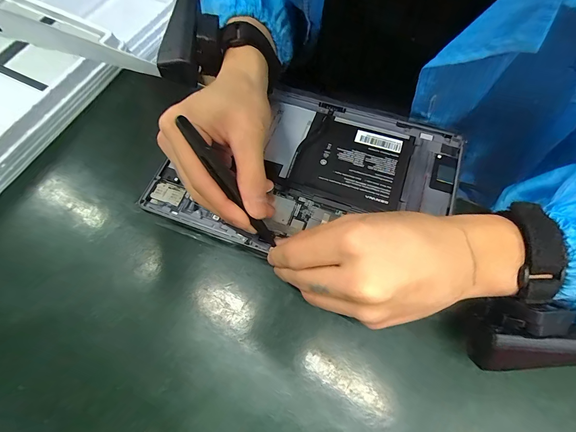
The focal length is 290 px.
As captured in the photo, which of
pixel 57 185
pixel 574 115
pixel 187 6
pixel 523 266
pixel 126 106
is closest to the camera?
pixel 523 266

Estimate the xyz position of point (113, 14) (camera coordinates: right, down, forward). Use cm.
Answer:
(-37.3, -43.0, 62.8)

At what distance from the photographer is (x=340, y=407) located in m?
0.215

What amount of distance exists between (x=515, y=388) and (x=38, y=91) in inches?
27.23

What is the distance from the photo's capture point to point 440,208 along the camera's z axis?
9.90 inches

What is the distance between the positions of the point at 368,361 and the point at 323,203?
0.429 ft

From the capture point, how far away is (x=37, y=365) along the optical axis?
23.4 centimetres

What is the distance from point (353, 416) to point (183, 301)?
15.9 centimetres

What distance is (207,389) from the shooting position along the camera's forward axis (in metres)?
0.225

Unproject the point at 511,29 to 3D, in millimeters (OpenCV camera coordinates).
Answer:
(130, -109, 172)

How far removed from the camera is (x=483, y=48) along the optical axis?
18.6 cm

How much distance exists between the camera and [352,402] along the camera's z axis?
21.6cm

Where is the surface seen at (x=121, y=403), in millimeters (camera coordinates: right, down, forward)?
(-126, 143, 223)

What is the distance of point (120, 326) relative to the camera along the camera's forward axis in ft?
0.811

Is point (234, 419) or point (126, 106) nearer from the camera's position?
point (234, 419)

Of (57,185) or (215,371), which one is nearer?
(215,371)

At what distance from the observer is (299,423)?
8.44 inches

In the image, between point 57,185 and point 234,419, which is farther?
point 57,185

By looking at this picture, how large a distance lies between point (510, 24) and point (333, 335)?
0.780 ft

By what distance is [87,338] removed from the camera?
0.244 meters

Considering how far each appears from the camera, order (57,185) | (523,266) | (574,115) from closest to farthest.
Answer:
(523,266) < (574,115) < (57,185)

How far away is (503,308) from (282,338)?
15.7 centimetres

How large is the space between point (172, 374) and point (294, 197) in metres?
0.173
